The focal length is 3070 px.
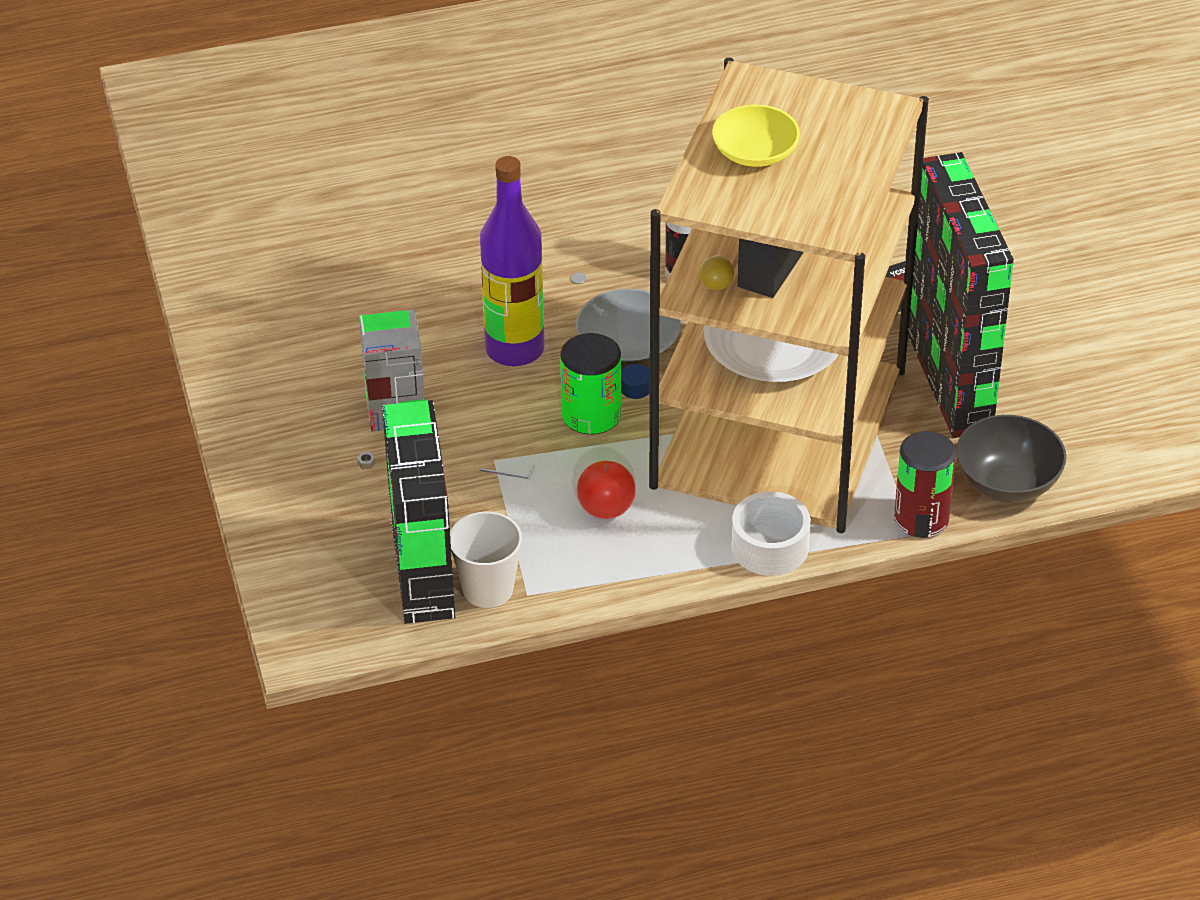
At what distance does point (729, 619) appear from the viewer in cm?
481.6

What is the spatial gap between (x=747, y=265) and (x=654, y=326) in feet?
0.42

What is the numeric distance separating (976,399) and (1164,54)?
2.704 ft

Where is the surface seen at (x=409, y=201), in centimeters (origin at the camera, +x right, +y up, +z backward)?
(-25.5, 33.2, -410.5)

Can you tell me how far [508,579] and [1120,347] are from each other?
0.88 m

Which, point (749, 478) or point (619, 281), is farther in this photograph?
point (619, 281)

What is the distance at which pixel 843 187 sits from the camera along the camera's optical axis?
3.44 m

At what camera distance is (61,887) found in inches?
175.72

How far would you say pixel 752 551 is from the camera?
360.6 cm

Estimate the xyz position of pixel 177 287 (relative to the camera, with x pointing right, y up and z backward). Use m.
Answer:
(-0.549, 0.211, -3.989)

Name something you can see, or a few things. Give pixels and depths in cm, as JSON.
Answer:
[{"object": "can", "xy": [924, 484], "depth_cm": 359.7}]

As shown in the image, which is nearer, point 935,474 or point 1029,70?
point 935,474

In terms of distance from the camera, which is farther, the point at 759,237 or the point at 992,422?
the point at 992,422

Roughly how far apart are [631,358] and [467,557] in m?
0.41

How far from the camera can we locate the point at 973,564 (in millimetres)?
4894

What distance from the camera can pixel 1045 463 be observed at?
372.9 centimetres

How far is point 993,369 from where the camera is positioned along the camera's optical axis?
3.71m

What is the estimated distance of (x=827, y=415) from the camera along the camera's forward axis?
359.5cm
